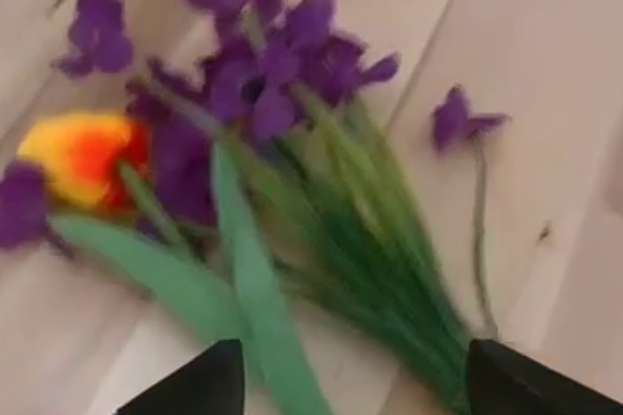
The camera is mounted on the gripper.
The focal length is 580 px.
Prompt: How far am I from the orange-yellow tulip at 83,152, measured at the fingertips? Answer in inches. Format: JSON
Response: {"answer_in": 4.7}

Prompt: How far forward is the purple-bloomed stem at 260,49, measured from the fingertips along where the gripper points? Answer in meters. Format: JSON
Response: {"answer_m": 0.111}

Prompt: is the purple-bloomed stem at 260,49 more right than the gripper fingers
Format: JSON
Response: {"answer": false}

